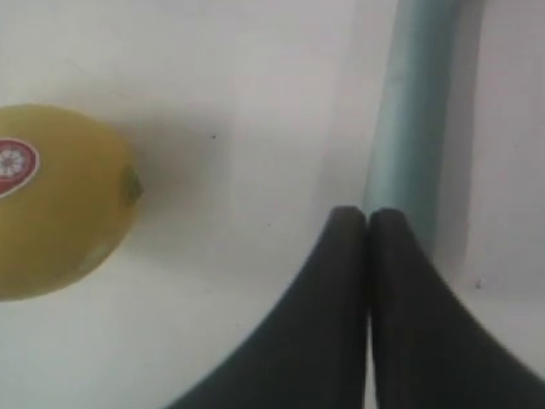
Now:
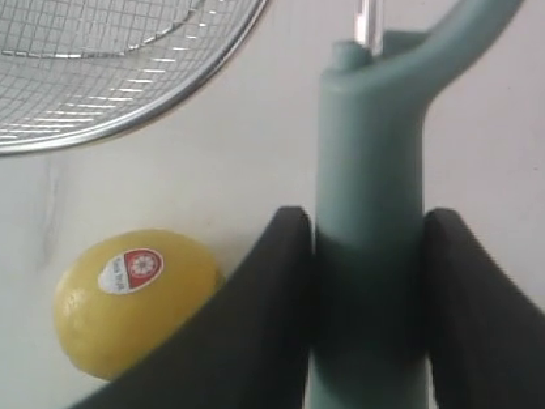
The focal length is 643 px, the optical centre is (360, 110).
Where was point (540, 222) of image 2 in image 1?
out of view
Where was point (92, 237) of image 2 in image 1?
out of view
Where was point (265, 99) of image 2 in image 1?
out of view
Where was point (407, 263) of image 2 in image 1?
moved
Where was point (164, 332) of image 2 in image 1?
[43, 252]
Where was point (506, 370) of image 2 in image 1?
on the gripper
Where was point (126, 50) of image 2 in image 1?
out of view
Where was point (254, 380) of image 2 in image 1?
on the gripper
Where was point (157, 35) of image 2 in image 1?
out of view
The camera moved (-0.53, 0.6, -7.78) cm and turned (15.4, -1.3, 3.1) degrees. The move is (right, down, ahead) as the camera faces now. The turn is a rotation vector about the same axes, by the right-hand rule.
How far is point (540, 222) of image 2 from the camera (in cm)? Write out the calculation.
In image 1: out of view, so can't triangulate
Depth by eye ≈ 26.6 cm
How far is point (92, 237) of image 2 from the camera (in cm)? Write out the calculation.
In image 1: out of view, so can't triangulate
Depth by eye ≈ 29.2 cm
